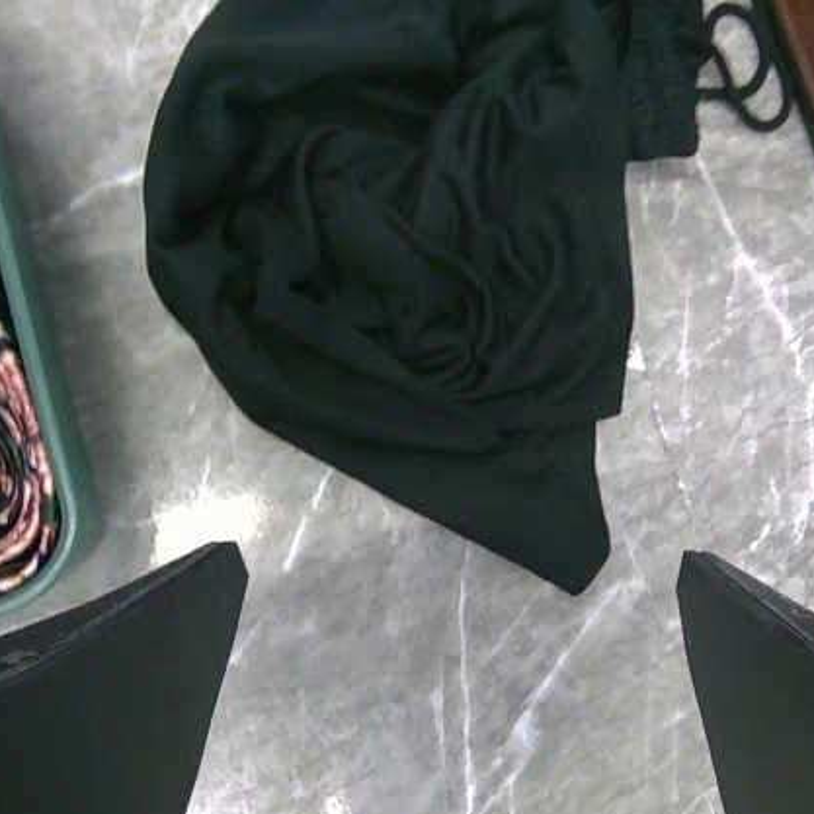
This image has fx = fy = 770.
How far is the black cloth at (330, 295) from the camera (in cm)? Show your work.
Actual size ≈ 20.2 cm
Opposite edges: (161, 295), (631, 295)
Apparent size = 631 - 161 = 470 px
Distance = focal length * actual size / apparent size = 770 * 20.2 / 470 = 33.1 cm
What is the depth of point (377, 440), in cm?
31.8
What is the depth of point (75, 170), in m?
0.321
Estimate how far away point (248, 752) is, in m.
0.318
